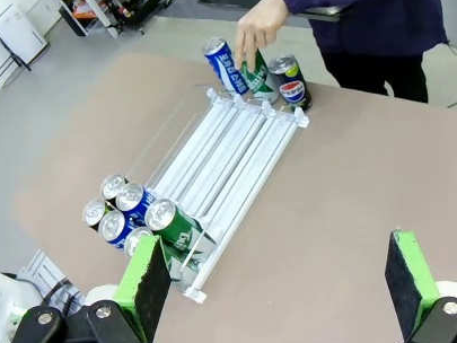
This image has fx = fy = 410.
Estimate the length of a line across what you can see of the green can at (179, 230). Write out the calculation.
Physical size ~ 4.9 cm
Edges: (169, 243), (190, 217)
Size in pixels = sqrt((190 - 169)**2 + (243 - 217)**2) = 33 px
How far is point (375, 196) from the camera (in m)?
0.622
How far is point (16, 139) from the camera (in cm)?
288.0
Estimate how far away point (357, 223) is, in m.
0.604
